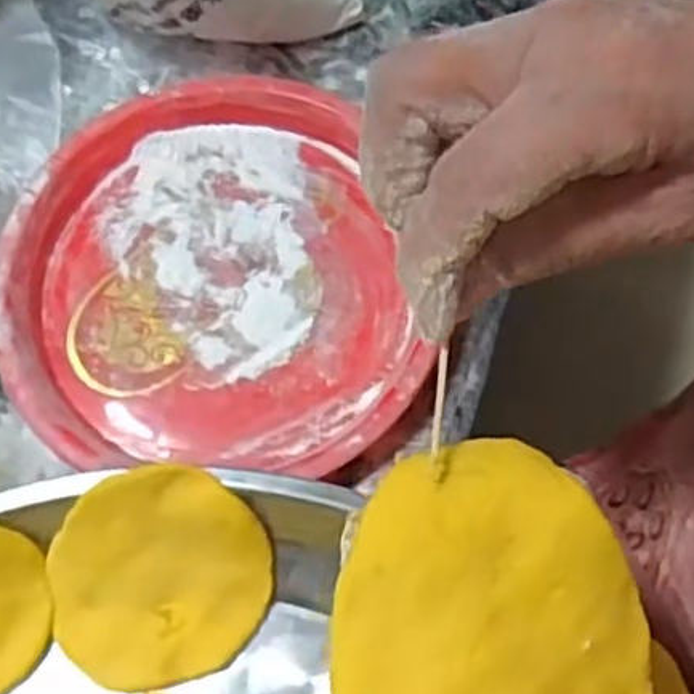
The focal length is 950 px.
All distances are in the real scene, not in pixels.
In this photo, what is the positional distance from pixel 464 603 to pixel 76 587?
0.663 ft

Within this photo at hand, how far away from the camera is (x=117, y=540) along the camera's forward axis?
0.371m

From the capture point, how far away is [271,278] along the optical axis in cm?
42.6

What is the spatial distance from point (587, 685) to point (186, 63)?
1.156 ft

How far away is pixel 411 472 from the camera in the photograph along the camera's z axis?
0.772 ft

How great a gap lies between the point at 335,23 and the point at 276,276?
0.141 meters

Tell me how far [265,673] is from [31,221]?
21.3 cm

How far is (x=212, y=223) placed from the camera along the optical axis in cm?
43.9

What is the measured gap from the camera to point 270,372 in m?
0.413

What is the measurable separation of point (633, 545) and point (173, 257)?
233 millimetres

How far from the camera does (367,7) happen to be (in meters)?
0.479

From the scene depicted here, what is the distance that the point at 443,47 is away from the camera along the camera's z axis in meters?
0.205

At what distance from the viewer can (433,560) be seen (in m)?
0.230

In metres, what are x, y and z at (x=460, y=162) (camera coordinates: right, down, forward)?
(0.024, -0.039, 0.200)

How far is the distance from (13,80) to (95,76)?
0.133ft

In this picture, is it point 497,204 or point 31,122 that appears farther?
point 31,122

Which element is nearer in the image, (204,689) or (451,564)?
(451,564)

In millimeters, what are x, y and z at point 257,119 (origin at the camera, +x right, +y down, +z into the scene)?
(-43, -109, 451)

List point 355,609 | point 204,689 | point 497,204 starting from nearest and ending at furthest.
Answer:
point 497,204
point 355,609
point 204,689

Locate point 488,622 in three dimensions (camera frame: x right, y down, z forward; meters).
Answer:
(0.033, 0.063, 0.229)

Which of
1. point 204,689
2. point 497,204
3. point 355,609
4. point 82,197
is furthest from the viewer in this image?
point 82,197

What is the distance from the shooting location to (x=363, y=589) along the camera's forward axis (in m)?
0.227

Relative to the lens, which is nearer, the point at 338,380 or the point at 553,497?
the point at 553,497
